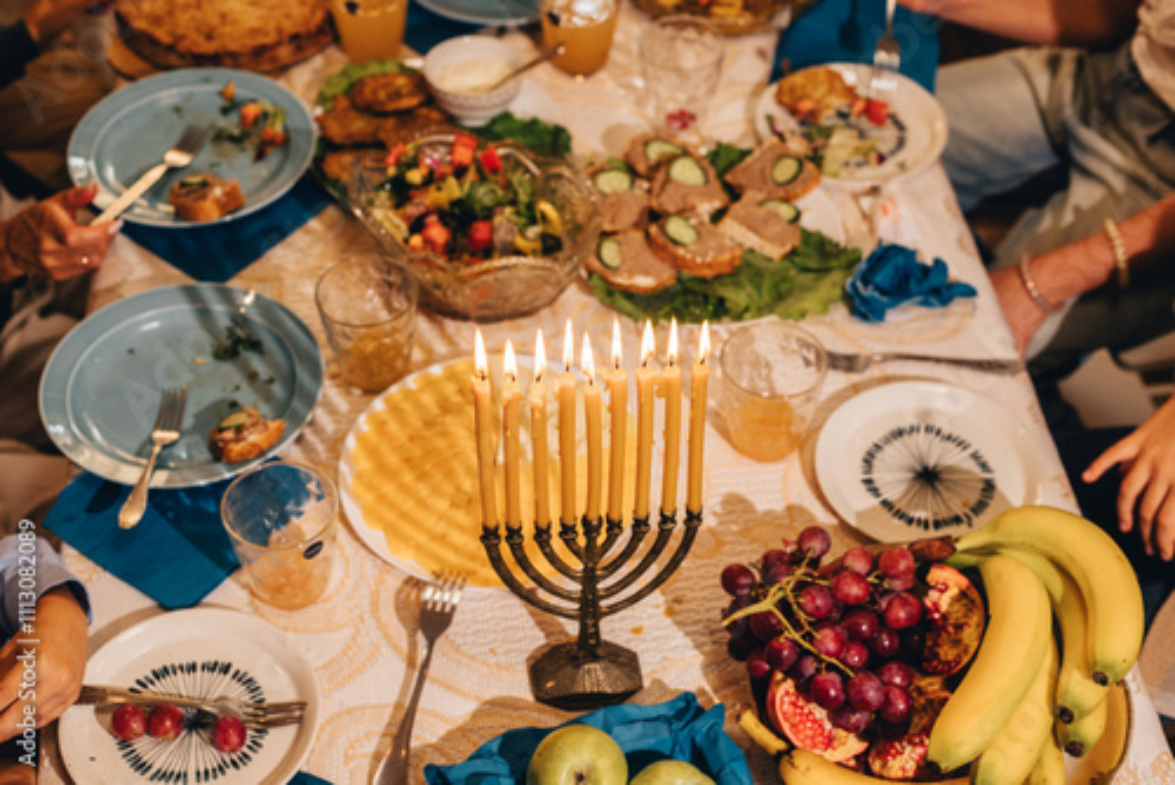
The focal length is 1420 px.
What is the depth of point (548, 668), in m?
1.188
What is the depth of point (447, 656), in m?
1.208
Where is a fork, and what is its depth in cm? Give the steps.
Location: (203, 706)
Endpoints: (81, 694), (301, 715)
Size in the image = √((301 − 81)² + (715 − 694)²) = 221 px
Physical size ≈ 17.9 cm
Distance from the camera = focal length × physical size / size in the image = 1420 × 17.9 / 221 = 115.0 cm
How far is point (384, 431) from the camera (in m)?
1.329
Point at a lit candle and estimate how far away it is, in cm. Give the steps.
Location: (616, 424)
Endpoints: (614, 318), (616, 520)
Size in the image = √((616 − 614)² + (520 − 318)²) = 202 px
Physical size ≈ 13.5 cm
Distance from the camera = focal length × physical size / size in the image = 1420 × 13.5 / 202 = 94.9 cm
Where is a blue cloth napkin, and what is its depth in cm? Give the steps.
Location: (233, 236)
Endpoints: (156, 255), (332, 200)
Size in the image = √((332 − 156)² + (255 − 200)²) = 184 px
Physical size ≈ 19.6 cm
Distance from the camera = focal length × physical size / size in the image = 1420 × 19.6 / 184 = 151.3 cm
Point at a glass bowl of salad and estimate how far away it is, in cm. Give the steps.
Location: (478, 222)
Endpoints: (351, 184), (588, 252)
Size in the image = √((588 − 351)² + (252 − 184)²) = 247 px
Physical size ≈ 25.2 cm
Distance from the camera = focal length × physical size / size in the image = 1420 × 25.2 / 247 = 144.9 cm
